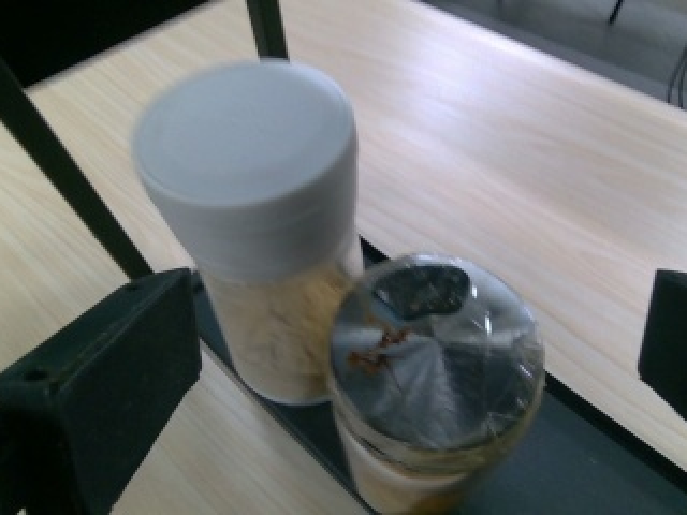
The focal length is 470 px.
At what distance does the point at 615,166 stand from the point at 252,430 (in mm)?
392

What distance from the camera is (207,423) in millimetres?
308

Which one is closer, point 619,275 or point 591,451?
point 591,451

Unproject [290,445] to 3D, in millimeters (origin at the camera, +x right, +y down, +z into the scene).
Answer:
(-33, 119, 298)

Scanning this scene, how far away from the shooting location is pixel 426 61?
54.2cm

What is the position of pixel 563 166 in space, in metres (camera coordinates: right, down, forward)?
(0.210, -0.087, 0.430)

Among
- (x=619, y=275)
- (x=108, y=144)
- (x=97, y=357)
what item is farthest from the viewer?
(x=108, y=144)

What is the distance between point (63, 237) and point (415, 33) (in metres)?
0.452

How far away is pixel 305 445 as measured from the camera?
0.930 ft

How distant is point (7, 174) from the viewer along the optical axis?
0.453 m

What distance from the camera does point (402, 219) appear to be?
40.6 centimetres

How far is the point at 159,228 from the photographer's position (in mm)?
404

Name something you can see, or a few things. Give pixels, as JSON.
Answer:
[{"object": "foil-topped jar", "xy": [436, 376]}]

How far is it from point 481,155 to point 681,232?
18.5 cm

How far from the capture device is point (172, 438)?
11.96 inches

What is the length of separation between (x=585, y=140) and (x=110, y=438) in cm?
48.9

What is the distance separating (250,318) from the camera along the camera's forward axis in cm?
19.7
